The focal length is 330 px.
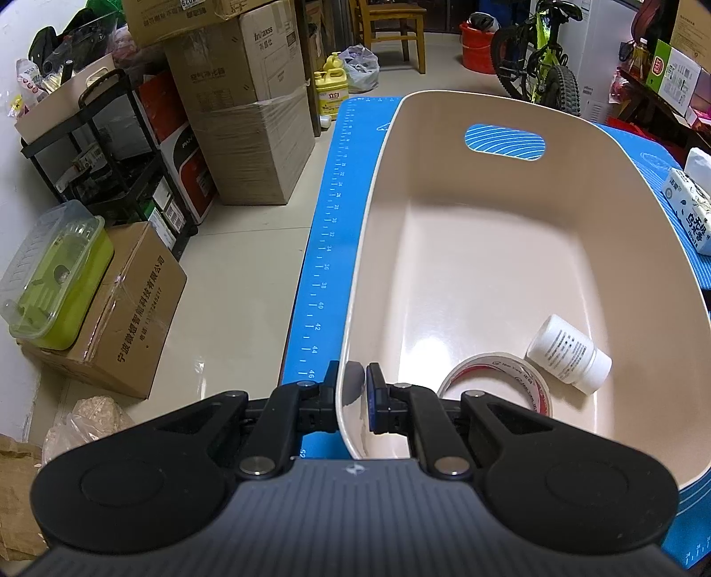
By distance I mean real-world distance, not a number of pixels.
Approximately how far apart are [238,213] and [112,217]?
1.397ft

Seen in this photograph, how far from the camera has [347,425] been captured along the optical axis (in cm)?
10.3

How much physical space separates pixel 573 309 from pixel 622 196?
10.7 centimetres

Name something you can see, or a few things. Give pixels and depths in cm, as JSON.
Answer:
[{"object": "bin", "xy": [511, 248], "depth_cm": 28.3}]

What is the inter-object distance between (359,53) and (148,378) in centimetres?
170.3

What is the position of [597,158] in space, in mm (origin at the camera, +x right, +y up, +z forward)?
(218, 119, 224)

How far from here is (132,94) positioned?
1.914ft

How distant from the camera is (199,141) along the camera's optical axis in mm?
837

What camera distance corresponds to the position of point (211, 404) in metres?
0.08

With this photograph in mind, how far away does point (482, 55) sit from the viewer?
156.0cm

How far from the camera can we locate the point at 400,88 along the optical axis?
4.971 ft

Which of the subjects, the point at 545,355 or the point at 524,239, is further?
the point at 524,239

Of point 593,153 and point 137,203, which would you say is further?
point 137,203

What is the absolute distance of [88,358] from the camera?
1.642ft

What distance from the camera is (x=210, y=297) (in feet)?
2.78

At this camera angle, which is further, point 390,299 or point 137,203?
point 137,203

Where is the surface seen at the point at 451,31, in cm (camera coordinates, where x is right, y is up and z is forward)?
(86.7, 234.2, 223.1)

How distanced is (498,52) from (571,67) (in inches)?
15.39
